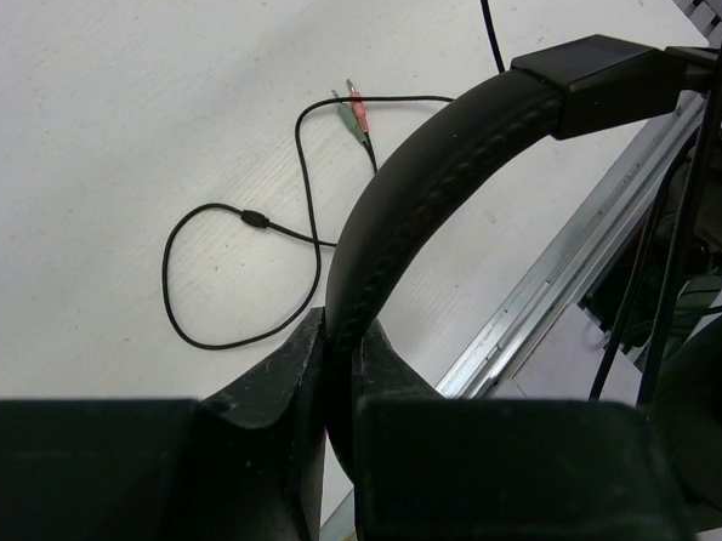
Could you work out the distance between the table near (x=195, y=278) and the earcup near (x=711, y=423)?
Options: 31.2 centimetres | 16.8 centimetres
31.2 centimetres
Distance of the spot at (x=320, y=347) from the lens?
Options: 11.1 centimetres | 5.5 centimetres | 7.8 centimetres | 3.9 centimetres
11.1 centimetres
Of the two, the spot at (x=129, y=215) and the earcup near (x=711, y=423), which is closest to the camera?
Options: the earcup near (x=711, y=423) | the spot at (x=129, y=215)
the earcup near (x=711, y=423)
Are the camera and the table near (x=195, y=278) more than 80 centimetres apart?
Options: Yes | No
No
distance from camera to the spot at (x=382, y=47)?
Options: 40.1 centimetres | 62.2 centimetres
40.1 centimetres
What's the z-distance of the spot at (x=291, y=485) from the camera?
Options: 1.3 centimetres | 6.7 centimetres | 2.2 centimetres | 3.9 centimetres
6.7 centimetres
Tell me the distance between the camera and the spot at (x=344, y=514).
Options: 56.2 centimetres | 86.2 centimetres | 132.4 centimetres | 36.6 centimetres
36.6 centimetres
